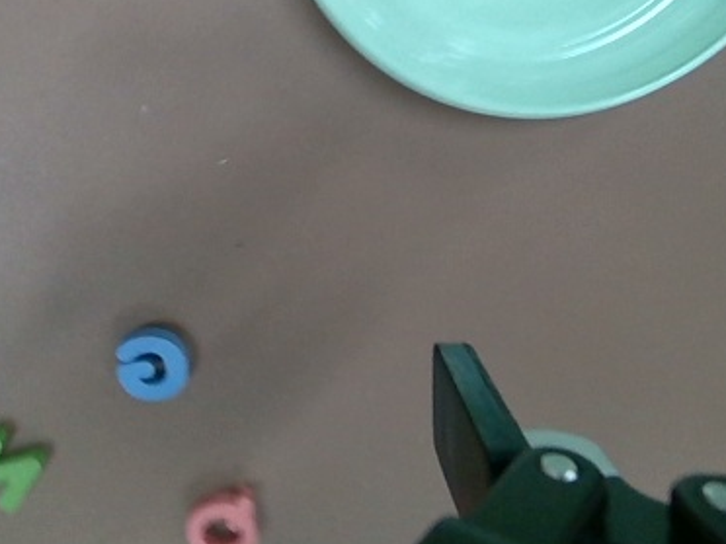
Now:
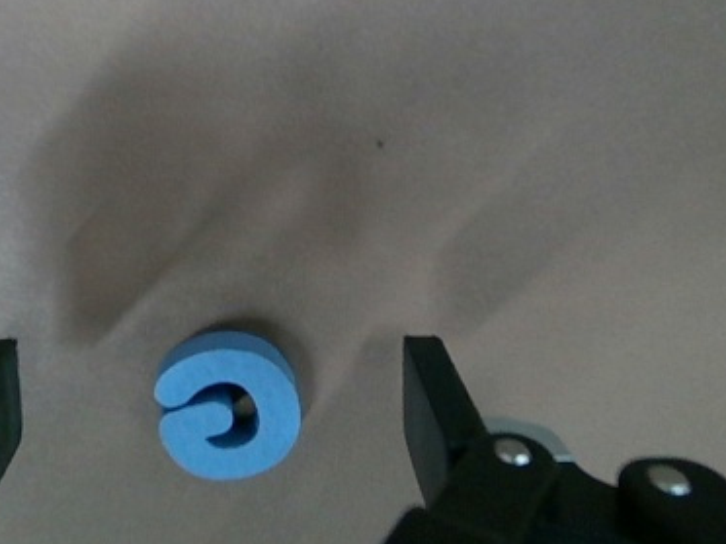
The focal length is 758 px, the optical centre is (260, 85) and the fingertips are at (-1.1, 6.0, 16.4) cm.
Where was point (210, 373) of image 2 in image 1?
[144, 347]
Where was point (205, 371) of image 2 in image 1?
[142, 346]
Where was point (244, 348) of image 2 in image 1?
[159, 336]
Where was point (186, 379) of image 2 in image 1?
[132, 349]
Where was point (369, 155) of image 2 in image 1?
[232, 249]
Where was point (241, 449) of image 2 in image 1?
[157, 385]
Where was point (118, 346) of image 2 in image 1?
[88, 329]
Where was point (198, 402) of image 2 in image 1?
[137, 361]
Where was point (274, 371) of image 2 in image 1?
[173, 349]
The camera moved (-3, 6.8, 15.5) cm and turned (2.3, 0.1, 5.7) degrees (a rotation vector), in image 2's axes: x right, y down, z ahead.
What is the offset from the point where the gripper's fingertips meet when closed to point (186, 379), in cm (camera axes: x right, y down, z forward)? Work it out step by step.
In image 1: (132, 349)
Lens distortion: small, but there's too little parallax to triangulate reliably
Depth ≈ 15.8 cm
Right of the camera = (x - centre x) · depth / focal length = (186 - 260) · 15.8 / 758 = -1.5 cm
Down from the camera = (y - centre y) · depth / focal length = (379 - 85) · 15.8 / 758 = 6.1 cm
From the fingertips = (right, down, depth) - fingertips = (-1.5, 6.1, 15.8) - (-1.1, 6.0, 16.4) = (-0.4, 0.1, -0.6) cm
Between the fingers? yes
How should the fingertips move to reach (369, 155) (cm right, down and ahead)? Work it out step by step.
In image 1: (232, 249)
Lens distortion: small
With the camera's turn undone = (232, 249) rotated by (-2.3, -0.1, -5.7) degrees = (249, 283)
Shift in y = 283 - 155 = 128 px
Pixels from centre = 283 - 85 = 198 px
Depth = (focal length · move down - pixels from centre · move ahead) / shift = (758 · 6.8 - 198 · 15.5) / 128 = (5154.4 - 3069) / 128 = 2085.4 / 128 = 16.3 cm
Right of the camera = (x - centre x) · depth / focal length = (369 - 260) · 16.3 / 758 = 2.3 cm
Down from the camera = (y - centre y) · depth / focal length = (155 - 85) · 16.3 / 758 = 1.5 cm
From the fingertips = (right, down, depth) - fingertips = (2.3, 1.5, 16.3) - (-1.1, 6.0, 16.4) = (3.4, -4.5, -0.1) cm
Between the fingers? no
